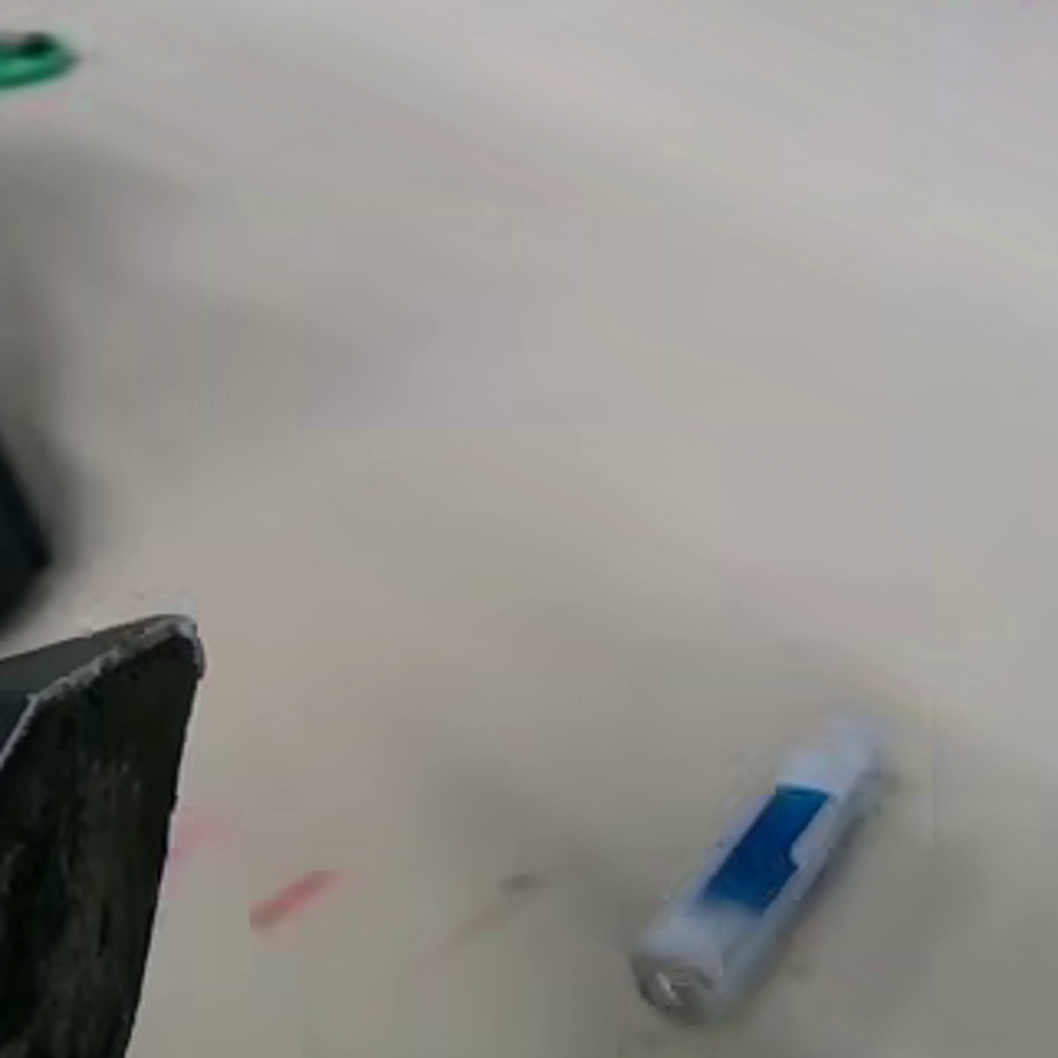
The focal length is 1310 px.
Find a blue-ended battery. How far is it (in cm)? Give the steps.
Position in the image: (727, 921)
Opposite edges: (727, 836), (808, 902)
Size in pixels = sqrt((808 - 727)^2 + (902 - 836)^2) = 104 px
Physical size ≈ 1.4 cm
Distance from the camera = focal length * physical size / size in pixels = 1310 * 1.4 / 104 = 17.6 cm
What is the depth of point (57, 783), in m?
0.07
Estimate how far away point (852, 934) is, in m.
0.17
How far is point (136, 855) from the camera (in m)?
0.09
